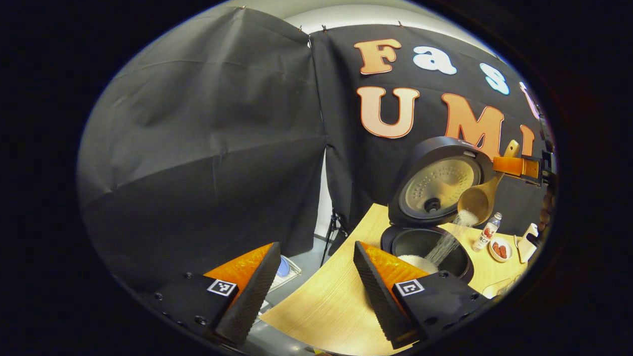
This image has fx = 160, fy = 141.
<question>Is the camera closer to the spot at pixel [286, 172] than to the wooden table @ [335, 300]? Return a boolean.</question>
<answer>False</answer>
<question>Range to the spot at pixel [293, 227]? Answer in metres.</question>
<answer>1.056 metres.</answer>
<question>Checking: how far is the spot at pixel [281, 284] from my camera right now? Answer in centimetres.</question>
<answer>93.4 centimetres.</answer>
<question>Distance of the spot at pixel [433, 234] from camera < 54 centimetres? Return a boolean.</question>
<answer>True</answer>
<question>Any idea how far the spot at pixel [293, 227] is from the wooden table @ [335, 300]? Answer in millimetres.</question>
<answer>799 millimetres.</answer>
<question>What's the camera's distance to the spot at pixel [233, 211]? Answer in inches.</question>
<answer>20.4 inches.</answer>
